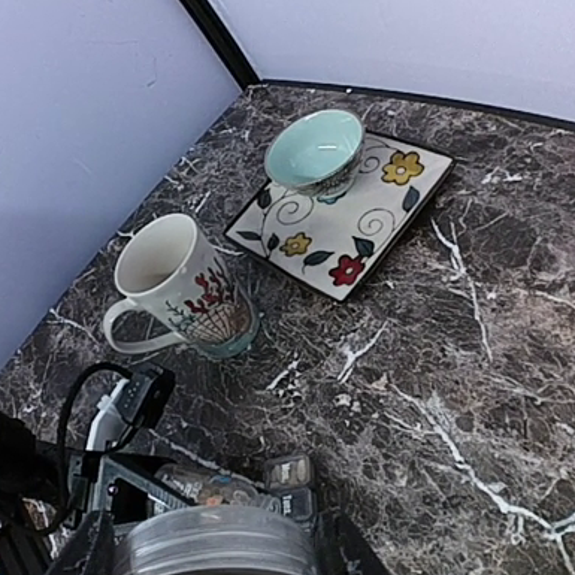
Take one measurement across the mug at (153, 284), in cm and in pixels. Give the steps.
Actual size ≈ 12.7 cm
Endpoints: (127, 246), (200, 351)
Size in the image = √((200 − 127)² + (351 − 246)²) = 128 px
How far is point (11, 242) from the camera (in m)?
0.756
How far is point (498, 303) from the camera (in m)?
0.396
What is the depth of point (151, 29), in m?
0.775
